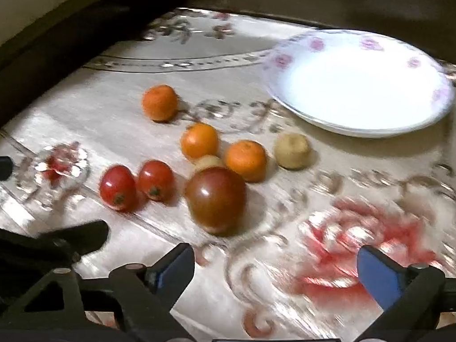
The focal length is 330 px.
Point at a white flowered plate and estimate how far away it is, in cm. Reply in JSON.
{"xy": [359, 84], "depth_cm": 32.5}
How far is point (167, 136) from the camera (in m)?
0.282
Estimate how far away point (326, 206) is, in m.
0.230
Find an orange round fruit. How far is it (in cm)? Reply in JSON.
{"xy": [245, 156], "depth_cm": 23.7}
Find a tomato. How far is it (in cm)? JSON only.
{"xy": [156, 178], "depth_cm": 22.2}
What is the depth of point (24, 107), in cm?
31.2
